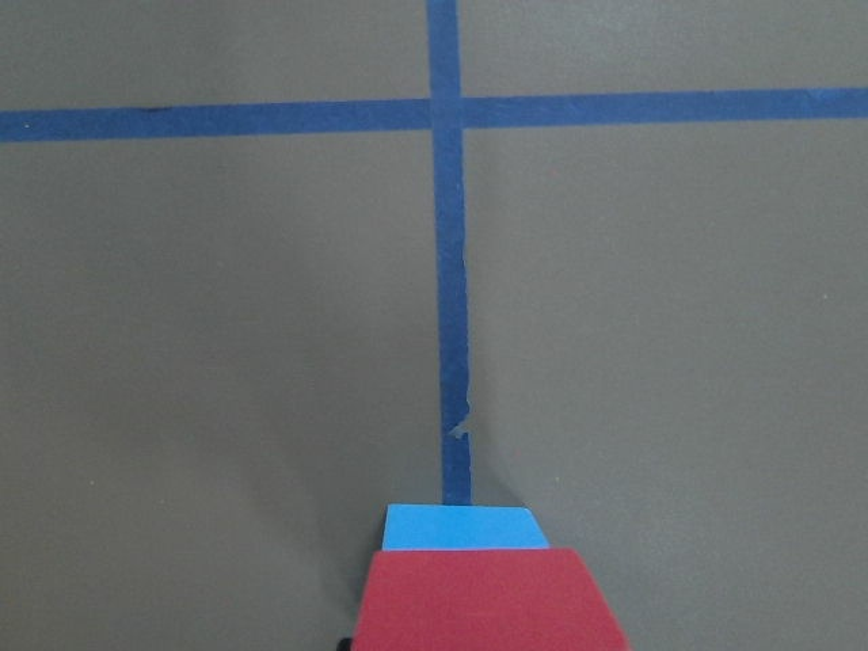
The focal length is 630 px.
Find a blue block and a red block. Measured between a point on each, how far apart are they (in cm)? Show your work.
Blue block: pixel (507, 521), depth ≈ 20.1 cm
Red block: pixel (486, 600), depth ≈ 13.2 cm
Difference in the image plane ≈ 1.4 cm
Depth difference = 20.1 - 13.2 = 6.9 cm
Distance = √(difference in the image plane² + depth difference²) = √(1.4² + 6.9²) = 7.0 cm
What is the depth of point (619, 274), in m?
0.210
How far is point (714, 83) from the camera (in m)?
0.207
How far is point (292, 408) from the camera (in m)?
0.210
